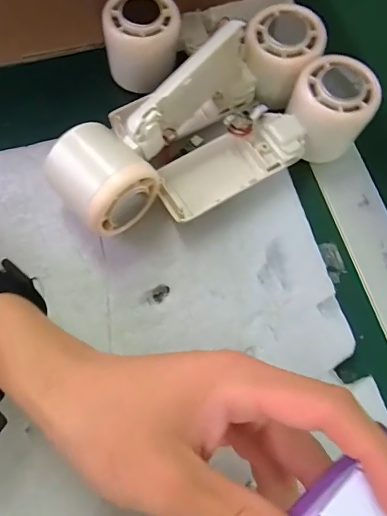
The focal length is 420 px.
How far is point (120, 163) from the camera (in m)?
0.26
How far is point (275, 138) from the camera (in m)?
0.27
